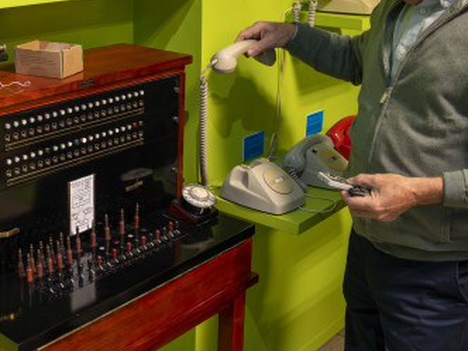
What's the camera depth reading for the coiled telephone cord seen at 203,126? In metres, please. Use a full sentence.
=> The estimated depth of the coiled telephone cord seen at 203,126 from the camera is 2.07 meters.
